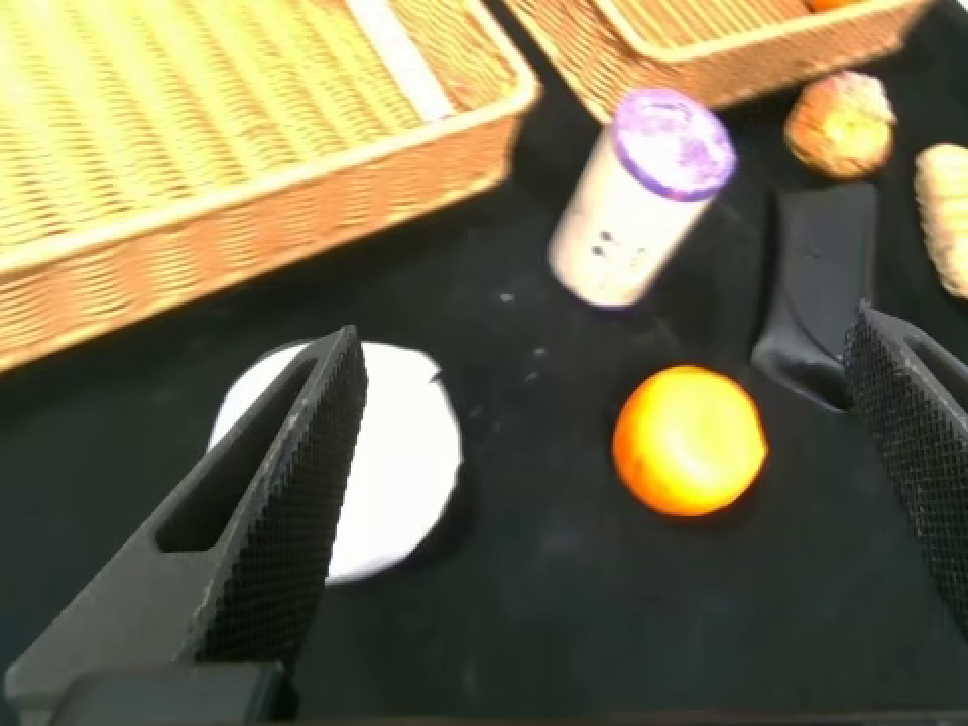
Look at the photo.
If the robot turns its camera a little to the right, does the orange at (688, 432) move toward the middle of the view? Yes
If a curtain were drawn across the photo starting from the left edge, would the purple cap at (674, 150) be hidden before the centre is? No
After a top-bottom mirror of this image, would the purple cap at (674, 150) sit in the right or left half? Right
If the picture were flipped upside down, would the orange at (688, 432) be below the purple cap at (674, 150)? No
